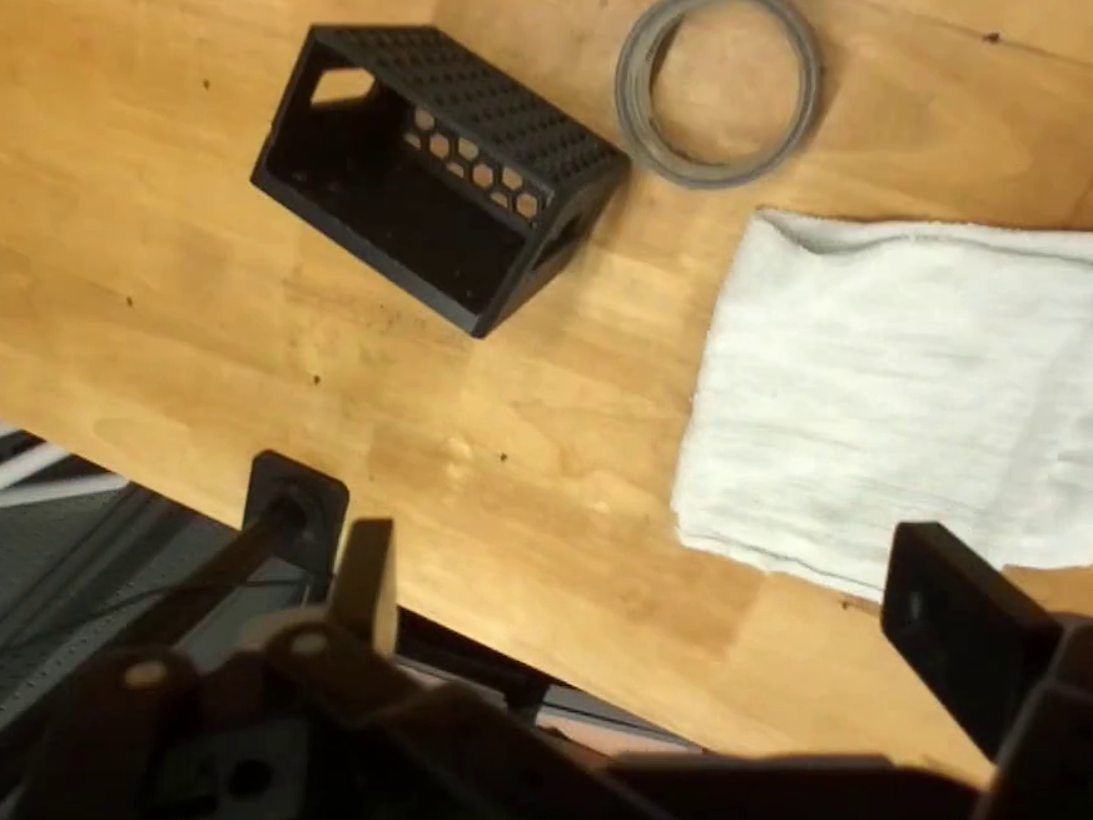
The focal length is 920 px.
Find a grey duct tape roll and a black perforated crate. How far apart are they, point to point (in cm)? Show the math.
Grey duct tape roll: at (697, 174), depth ≈ 45.2 cm
Black perforated crate: at (425, 159), depth ≈ 50.0 cm
Gap across the image ≈ 13.8 cm
Depth gap = 50.0 − 45.2 = 4.8 cm
Total distance = √(gap across the image² + depth gap²) = √(13.8² + 4.8²) = 14.6 cm
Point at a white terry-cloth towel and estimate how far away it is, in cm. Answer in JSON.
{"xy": [937, 366], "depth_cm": 47.3}
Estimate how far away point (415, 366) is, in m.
0.591
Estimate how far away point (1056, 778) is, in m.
0.085
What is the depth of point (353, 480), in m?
0.642
